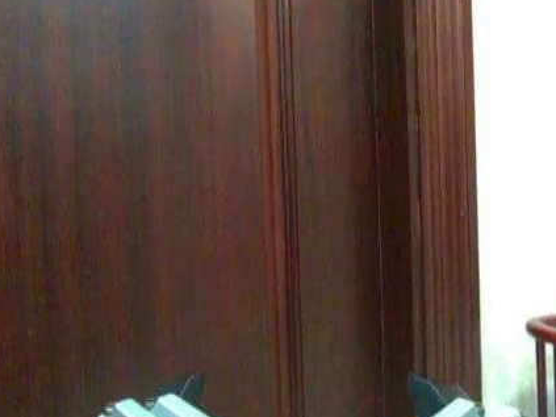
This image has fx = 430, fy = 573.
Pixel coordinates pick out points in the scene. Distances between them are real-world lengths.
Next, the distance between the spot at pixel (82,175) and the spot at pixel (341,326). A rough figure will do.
15 inches
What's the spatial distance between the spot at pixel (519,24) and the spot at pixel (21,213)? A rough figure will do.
25 inches
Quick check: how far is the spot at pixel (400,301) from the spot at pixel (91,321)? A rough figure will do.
15 inches
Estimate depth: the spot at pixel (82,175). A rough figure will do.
21 inches
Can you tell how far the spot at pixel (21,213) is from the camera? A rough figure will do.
21 inches
